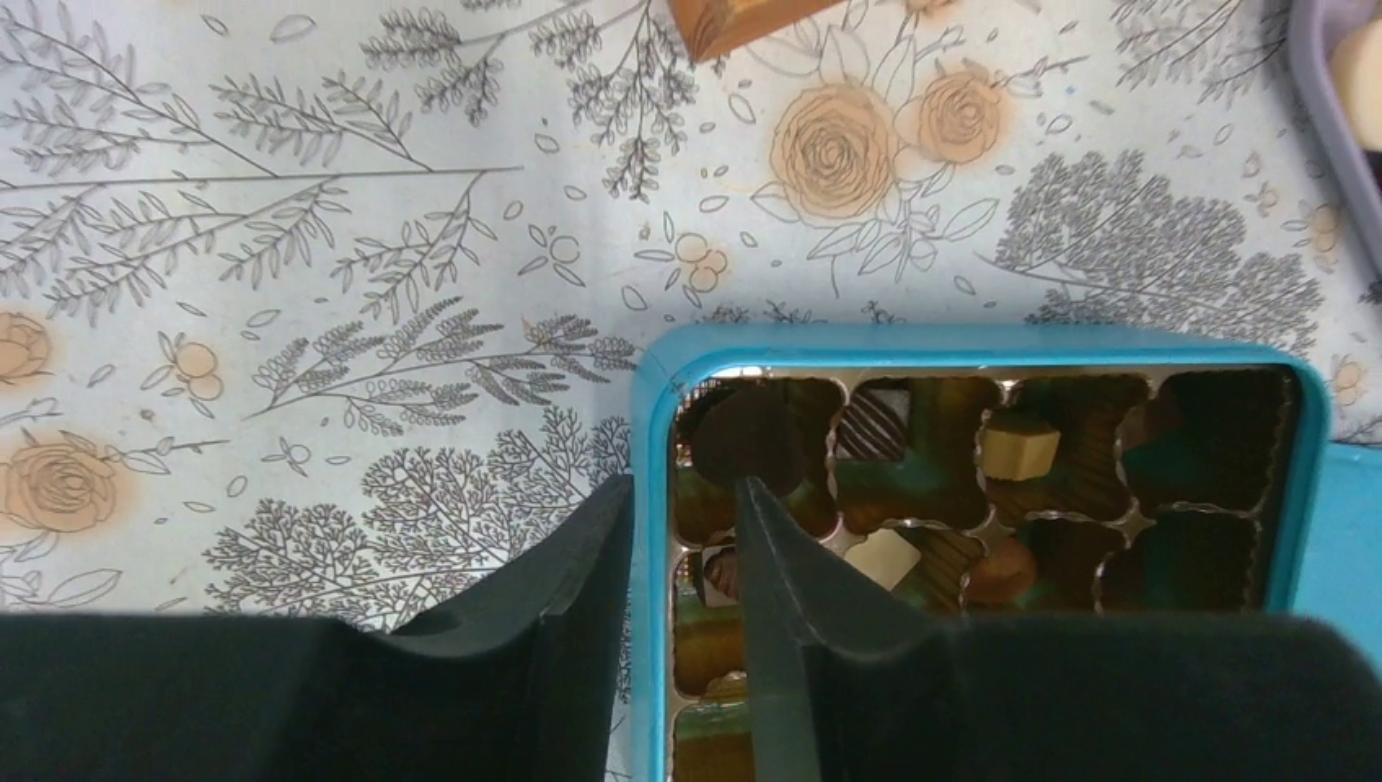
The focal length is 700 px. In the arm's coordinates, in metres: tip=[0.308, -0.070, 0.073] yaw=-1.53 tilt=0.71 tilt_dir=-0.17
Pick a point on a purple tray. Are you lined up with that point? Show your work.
Purple tray: at (1307, 49)
Where the gripper would land if it went straight down: (675, 470)
Offset right in the picture ≈ 0.203 m
Offset up in the picture ≈ 0.112 m
Picture right, in the arm's axes = (cos(yaw), sin(yaw)) = (cos(-1.53), sin(-1.53)) = (0.041, -0.999)
Picture up, in the arm's axes = (-sin(yaw), cos(yaw)) = (0.999, 0.041)
Move = offset right · picture right + offset up · picture up = 0.203 · (0.041, -0.999) + 0.112 · (0.999, 0.041) = (0.120, -0.198) m
Target = tip + move = (0.308, -0.070) + (0.120, -0.198) = (0.428, -0.268) m
Length of the move = √(0.120² + (-0.198)²) = 0.232 m
Lined up (within 0.02 m)? 0.232 ≥ 0.02, so no
